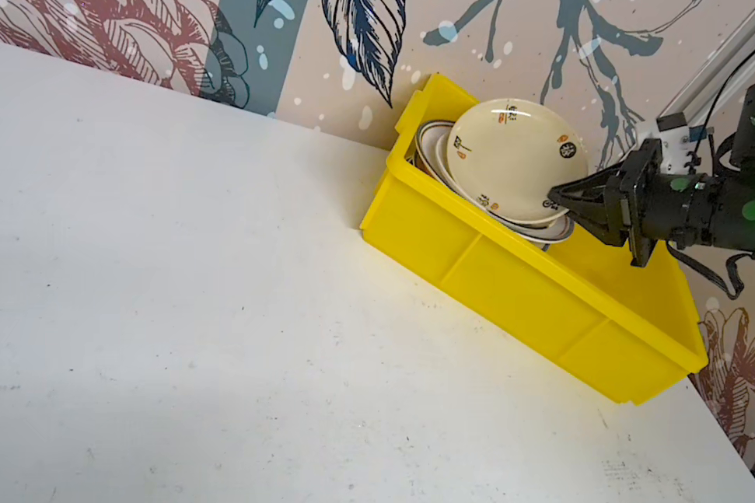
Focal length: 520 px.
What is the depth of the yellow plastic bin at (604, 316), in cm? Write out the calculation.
Actual size ≈ 35.4 cm
Opposite edges: (392, 150), (702, 366)
Size in pixels = √((702 - 392)² + (366 - 150)²) = 378 px
Distance = focal length × actual size / size in pixels = 520 × 35.4 / 378 = 48.7 cm
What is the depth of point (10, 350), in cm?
31.3
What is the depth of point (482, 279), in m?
0.520
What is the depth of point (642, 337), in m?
0.500
